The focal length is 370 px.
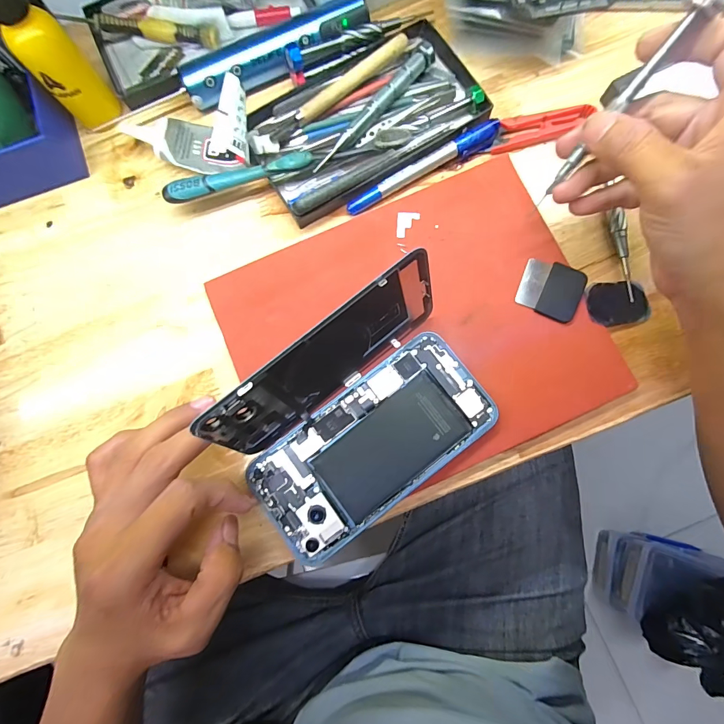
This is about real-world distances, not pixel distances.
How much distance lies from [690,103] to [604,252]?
3.79 inches

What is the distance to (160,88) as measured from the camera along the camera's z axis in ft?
0.98

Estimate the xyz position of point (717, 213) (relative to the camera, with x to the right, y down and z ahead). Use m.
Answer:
(0.163, -0.068, 0.169)

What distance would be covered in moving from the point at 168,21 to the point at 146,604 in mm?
401

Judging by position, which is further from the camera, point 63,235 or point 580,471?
point 580,471

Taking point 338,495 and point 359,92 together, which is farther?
point 359,92

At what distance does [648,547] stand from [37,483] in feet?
3.19

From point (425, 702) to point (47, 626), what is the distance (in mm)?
287

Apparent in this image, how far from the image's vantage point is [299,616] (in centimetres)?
41.8

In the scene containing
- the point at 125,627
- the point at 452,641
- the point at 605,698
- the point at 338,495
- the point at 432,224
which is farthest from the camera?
the point at 605,698

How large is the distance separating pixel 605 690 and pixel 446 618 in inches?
31.92

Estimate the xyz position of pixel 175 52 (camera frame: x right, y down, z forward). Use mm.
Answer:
(-153, -255, 303)

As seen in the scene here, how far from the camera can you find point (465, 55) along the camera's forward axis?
0.969ft

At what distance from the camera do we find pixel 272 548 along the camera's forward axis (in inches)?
9.71

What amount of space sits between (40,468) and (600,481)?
111.0 cm

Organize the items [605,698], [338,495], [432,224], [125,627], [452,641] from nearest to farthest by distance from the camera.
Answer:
[125,627]
[338,495]
[432,224]
[452,641]
[605,698]

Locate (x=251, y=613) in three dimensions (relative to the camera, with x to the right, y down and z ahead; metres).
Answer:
(-0.128, 0.291, 0.425)

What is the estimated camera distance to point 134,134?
27.5 centimetres

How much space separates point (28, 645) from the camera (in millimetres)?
239

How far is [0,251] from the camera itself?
0.28 metres

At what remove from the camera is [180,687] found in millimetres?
382

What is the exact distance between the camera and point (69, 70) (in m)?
0.25
